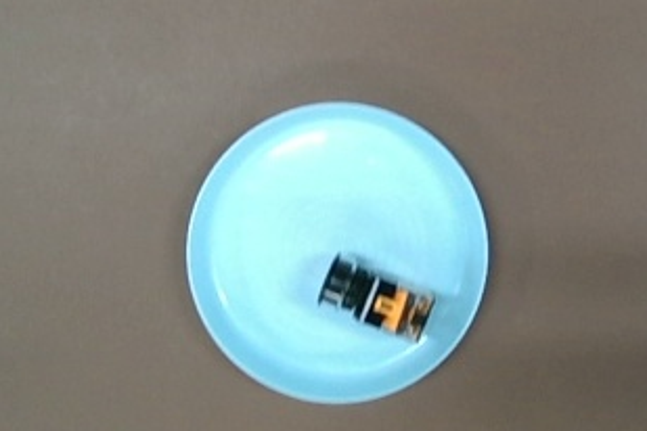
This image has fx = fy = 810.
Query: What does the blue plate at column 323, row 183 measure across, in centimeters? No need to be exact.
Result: approximately 19 centimeters
